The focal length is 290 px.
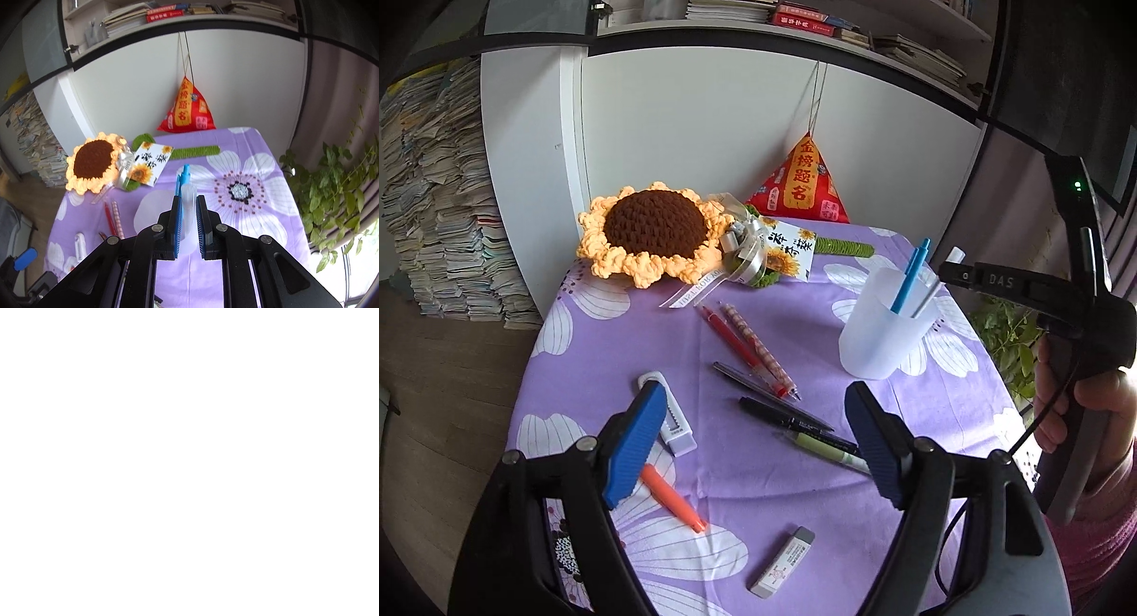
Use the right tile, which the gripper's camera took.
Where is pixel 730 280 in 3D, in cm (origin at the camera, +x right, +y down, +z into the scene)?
(-3.4, -3.3, 33.6)

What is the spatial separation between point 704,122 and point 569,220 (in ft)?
1.236

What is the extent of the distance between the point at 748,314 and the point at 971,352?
31.4cm

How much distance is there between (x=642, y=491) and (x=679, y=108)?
2.090 ft

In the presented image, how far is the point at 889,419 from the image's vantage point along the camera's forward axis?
0.085 meters

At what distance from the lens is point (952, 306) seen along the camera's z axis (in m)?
0.392

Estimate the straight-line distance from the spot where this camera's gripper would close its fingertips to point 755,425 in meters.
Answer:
0.120

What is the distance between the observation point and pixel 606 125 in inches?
18.47

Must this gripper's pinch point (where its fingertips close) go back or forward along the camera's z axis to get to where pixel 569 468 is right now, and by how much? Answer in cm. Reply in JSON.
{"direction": "back", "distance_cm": 7.1}

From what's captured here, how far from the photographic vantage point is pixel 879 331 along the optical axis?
23.5 cm

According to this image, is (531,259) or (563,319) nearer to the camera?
(563,319)

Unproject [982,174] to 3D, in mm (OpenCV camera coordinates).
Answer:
(717, -433, 651)

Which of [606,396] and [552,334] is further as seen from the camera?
[552,334]

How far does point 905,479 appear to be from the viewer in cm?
6.4

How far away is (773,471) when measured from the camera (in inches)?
8.04

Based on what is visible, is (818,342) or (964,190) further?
(964,190)

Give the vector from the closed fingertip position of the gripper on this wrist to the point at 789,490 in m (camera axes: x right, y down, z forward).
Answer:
(0.024, 0.106, 0.064)

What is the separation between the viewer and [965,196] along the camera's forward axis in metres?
0.732

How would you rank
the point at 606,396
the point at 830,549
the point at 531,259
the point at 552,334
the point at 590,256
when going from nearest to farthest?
the point at 830,549, the point at 606,396, the point at 552,334, the point at 590,256, the point at 531,259

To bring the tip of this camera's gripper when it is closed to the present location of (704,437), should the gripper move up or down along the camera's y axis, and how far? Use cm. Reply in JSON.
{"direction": "down", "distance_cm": 6.9}

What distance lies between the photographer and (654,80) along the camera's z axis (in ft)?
1.389

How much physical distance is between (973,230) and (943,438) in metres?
0.812

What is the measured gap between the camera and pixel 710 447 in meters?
0.212

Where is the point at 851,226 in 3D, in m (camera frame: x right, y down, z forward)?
(0.173, -0.156, 0.512)

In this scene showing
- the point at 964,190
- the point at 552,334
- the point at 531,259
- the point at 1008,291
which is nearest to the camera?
the point at 1008,291

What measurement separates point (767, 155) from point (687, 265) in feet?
1.377

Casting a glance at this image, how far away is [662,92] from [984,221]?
0.955 m
